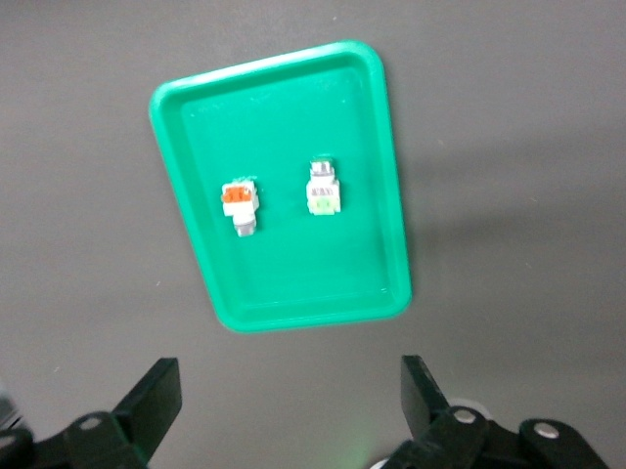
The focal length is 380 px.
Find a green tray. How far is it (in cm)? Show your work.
Pixel: (252, 121)
Edge pixels: (262, 60), (299, 326)
Apparent size = √((299 - 262)² + (326 - 60)²) = 269 px
Physical size ≈ 33.0 cm
Distance from the camera = focal length · physical size / apparent size = 380 · 33.0 / 269 = 46.6 cm
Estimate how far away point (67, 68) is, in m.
0.444
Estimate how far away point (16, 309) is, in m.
0.591
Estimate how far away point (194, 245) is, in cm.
48.3
